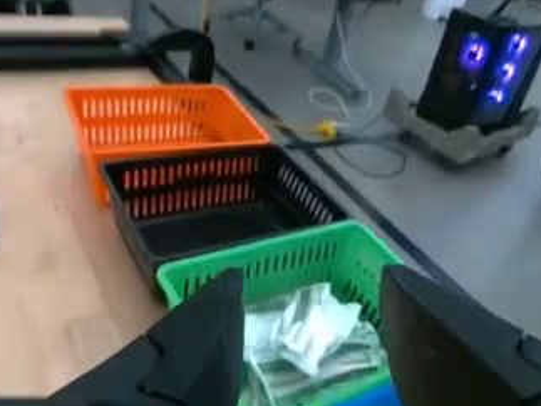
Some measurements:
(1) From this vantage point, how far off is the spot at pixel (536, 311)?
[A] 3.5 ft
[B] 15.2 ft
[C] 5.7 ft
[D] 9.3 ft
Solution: C
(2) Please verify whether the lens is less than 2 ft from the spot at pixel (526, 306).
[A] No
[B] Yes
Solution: A
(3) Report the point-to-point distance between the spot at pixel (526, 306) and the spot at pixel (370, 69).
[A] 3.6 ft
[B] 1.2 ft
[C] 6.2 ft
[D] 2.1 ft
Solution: C
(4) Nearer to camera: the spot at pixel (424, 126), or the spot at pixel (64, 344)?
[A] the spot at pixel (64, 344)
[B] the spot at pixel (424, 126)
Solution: A
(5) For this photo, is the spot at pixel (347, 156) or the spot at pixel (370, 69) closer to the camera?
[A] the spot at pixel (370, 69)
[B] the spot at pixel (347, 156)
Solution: B
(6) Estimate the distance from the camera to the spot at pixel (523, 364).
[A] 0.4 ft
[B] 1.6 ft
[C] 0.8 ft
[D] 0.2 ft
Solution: D
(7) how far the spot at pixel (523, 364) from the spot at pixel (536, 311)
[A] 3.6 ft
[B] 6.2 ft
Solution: B
